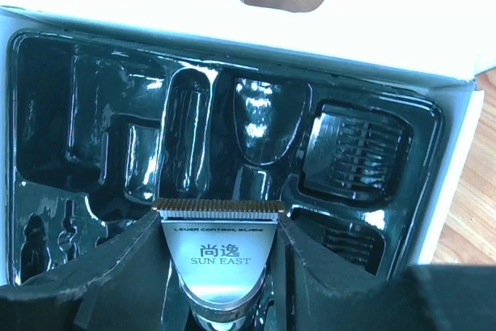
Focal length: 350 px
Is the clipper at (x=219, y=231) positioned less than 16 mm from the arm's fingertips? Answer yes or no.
No

